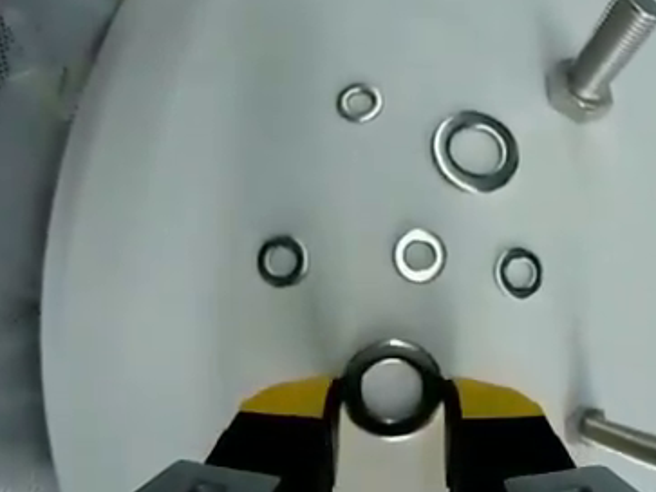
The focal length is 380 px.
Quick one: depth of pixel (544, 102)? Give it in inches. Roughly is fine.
Estimated at 5 in.
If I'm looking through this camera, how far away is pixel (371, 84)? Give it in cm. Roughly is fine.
Roughly 15 cm.
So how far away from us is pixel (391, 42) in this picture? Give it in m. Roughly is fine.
About 0.15 m from the camera.
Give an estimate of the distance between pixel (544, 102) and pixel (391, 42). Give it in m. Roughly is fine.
It's about 0.07 m.
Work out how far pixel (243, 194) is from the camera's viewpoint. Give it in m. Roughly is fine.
Roughly 0.15 m.
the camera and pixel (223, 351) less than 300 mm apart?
Yes
